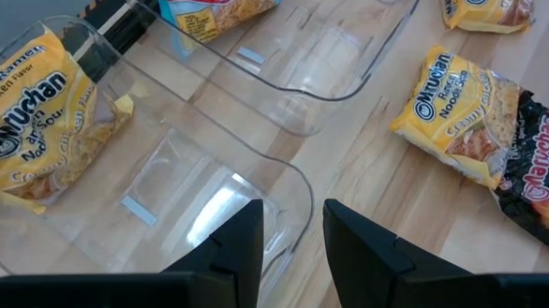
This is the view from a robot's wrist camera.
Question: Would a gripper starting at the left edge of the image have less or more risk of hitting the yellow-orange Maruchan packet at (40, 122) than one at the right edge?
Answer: more

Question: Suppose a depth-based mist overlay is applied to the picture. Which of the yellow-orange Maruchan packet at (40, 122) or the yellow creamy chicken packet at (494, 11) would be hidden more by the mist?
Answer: the yellow creamy chicken packet

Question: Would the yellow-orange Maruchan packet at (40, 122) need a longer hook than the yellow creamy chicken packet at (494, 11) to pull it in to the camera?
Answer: no

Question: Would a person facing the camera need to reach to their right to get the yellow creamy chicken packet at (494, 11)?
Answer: no

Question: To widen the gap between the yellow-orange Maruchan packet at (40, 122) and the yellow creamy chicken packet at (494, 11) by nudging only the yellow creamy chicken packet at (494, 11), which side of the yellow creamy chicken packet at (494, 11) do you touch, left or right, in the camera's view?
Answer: left

